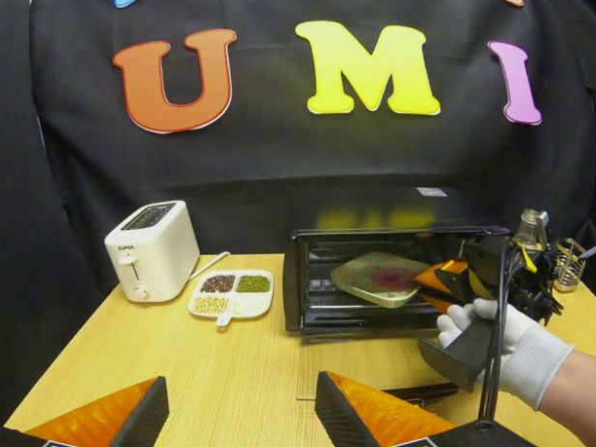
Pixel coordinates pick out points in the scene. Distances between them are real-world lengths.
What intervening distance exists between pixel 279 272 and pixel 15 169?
66.1 centimetres

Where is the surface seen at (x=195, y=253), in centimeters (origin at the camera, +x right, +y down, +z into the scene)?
(-22.3, 7.3, 64.7)

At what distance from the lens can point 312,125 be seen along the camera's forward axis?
0.68 m

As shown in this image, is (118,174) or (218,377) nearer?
(218,377)

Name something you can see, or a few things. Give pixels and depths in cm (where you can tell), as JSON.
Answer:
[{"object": "glass door", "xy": [364, 371]}, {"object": "pink food", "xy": [393, 274], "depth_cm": 49.0}, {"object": "table", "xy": [208, 439], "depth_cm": 26.6}]

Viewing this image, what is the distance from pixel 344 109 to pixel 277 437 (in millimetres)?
702

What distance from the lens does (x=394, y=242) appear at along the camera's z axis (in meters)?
0.38

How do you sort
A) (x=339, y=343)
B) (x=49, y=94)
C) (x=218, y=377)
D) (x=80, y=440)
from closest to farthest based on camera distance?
(x=80, y=440) < (x=218, y=377) < (x=339, y=343) < (x=49, y=94)

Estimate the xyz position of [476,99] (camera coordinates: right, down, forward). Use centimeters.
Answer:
(47.9, -37.0, 65.4)

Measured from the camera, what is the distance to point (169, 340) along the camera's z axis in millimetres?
428

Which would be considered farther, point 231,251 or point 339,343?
point 231,251

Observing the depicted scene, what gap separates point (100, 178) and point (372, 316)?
693 millimetres

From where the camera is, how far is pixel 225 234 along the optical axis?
742mm

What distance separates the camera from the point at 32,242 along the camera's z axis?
524mm

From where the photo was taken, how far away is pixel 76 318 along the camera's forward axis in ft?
2.10

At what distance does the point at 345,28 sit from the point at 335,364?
2.526 feet

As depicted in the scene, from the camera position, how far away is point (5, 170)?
444mm

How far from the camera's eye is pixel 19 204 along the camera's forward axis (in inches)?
19.29
